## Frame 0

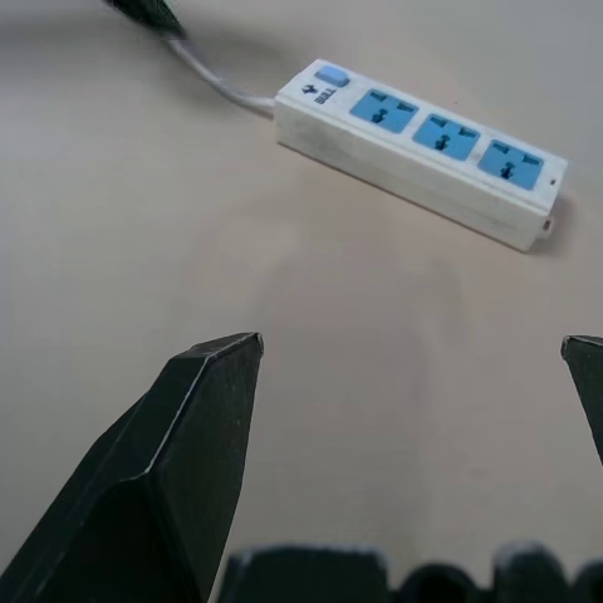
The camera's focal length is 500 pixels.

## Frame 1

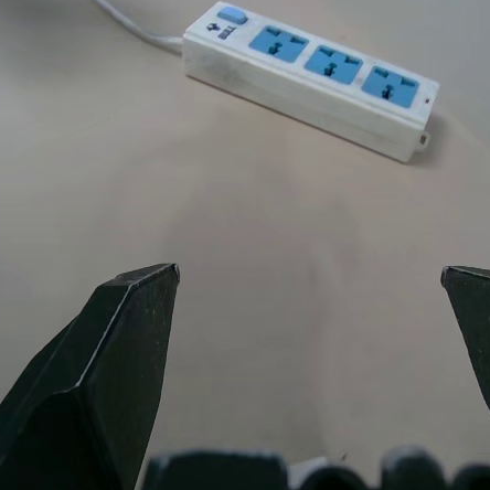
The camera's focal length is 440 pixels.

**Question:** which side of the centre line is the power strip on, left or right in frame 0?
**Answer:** Right

